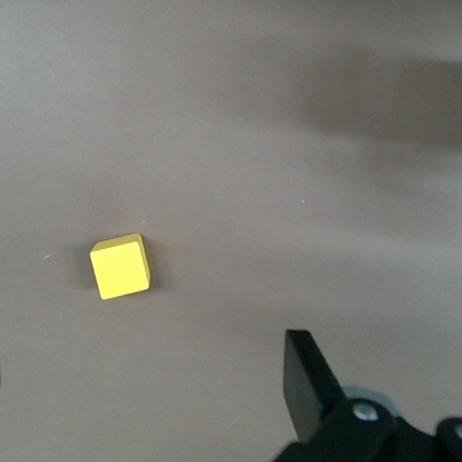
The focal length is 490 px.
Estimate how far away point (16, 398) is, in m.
0.532
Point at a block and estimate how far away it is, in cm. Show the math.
Position in the image: (120, 268)
Endpoints: (114, 239), (127, 295)
Size in pixels = √((127 - 114)² + (295 - 239)²) = 57 px
Physical size ≈ 5.7 cm
Depth = focal length × physical size / size in pixels = 490 × 5.7 / 57 = 49.0 cm
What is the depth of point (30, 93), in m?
0.517
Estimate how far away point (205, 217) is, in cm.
52.6
